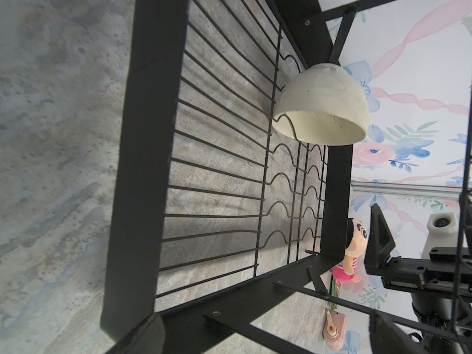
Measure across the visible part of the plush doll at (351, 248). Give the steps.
True span: about 17.7 cm
Opposite edges: (345, 282), (357, 218)
Span in the image = sqrt((357 - 345)^2 + (282 - 218)^2) = 65 px
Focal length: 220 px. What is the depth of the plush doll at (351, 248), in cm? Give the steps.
Depth = focal length * true span / span in the image = 220 * 17.7 / 65 = 59.9 cm
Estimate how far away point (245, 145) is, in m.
0.240
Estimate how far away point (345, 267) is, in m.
0.608
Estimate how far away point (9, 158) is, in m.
0.101
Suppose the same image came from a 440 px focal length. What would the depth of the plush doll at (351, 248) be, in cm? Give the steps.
Depth = focal length * true span / span in the image = 440 * 17.7 / 65 = 119.8 cm
